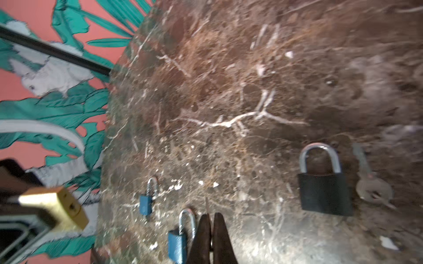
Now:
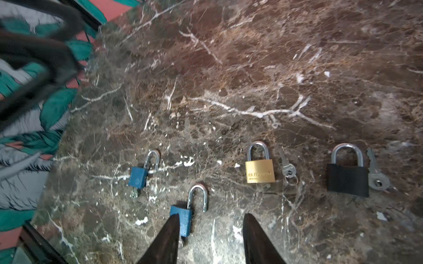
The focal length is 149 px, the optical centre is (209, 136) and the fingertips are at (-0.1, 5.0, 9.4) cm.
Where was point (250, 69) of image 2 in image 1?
[213, 74]
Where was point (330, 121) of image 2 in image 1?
[301, 116]
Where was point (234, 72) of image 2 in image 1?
[200, 82]
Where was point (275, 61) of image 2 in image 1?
[234, 58]
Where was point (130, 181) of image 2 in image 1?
[139, 209]
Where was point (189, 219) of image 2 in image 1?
[182, 246]
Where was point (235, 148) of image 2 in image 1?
[211, 166]
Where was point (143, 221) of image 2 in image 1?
[154, 246]
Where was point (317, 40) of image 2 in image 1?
[272, 16]
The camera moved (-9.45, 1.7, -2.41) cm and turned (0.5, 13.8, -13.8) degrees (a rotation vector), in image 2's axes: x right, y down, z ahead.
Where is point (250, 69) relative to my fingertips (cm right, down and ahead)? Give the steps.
Match in image 1: (213, 74)
Lens distortion: small
Corrected for the turn = (213, 74) rotated by (-0.5, -13.8, 13.8) degrees = (192, 73)
Disparity in x = 192 - 250 = -58 px
Pixels from centre = 192 - 209 = -17 px
Depth = (focal length · move right - pixels from centre · move ahead) / disparity = (149 · (-9.45) - (-17) · (-2.41)) / (-58) = (-1408.05 - 40.97) / (-58) = -1449.02 / (-58) = 25.0 cm
Right of the camera ≈ 6.9 cm
Down from the camera ≈ -10.7 cm
From the fingertips = (right, down, depth) - fingertips = (6.9, -10.7, 25.0) - (-0.1, 5.0, 9.4) = (7.0, -15.7, 15.6) cm
Between the fingers? no
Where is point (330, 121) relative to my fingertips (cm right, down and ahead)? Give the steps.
Match in image 1: (301, 116)
Lens distortion: small
Corrected for the turn = (301, 116) rotated by (-0.5, -13.8, 13.8) degrees = (259, 135)
Disparity in x = 259 - 330 = -71 px
Pixels from centre = 259 - 209 = 50 px
Depth = (focal length · move right - pixels from centre · move ahead) / disparity = (149 · (-9.45) - 50 · (-2.41)) / (-71) = (-1408.05 - (-120.5)) / (-71) = -1287.55 / (-71) = 18.1 cm
Right of the camera = (x - centre x) · depth / focal length = (330 - 209) · 18.1 / 149 = 14.7 cm
Down from the camera = (y - centre y) · depth / focal length = (121 - 136) · 18.1 / 149 = -1.8 cm
From the fingertips = (right, down, depth) - fingertips = (14.7, -1.8, 18.1) - (-0.1, 5.0, 9.4) = (14.8, -6.8, 8.7) cm
Between the fingers? no
